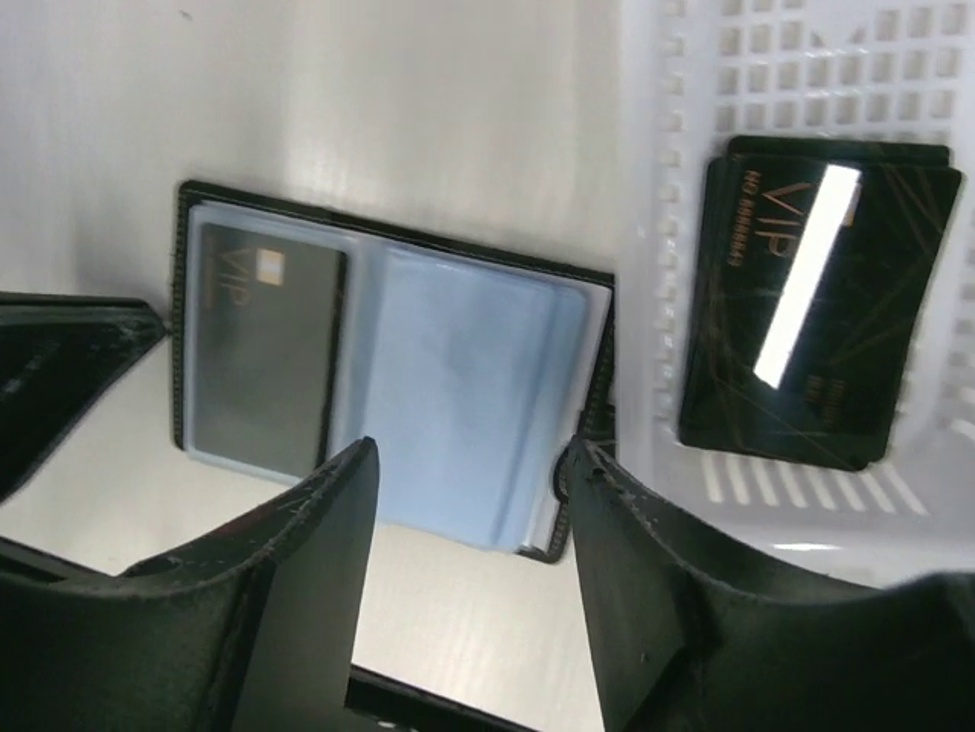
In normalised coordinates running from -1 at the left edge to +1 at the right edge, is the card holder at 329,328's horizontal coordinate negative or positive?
Negative

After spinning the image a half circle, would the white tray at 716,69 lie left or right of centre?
Left

